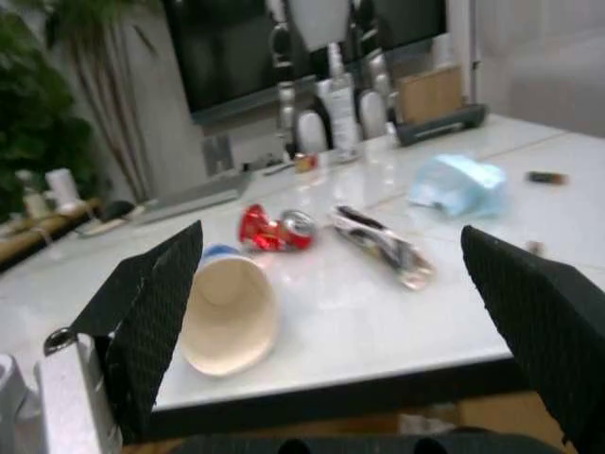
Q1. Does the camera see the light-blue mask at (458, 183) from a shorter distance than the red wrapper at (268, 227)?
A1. Yes.

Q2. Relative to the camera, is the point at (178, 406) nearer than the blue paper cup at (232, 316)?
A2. Yes.

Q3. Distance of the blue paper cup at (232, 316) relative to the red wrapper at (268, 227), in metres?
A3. 0.144 m.

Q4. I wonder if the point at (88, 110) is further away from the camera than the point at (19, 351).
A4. Yes.

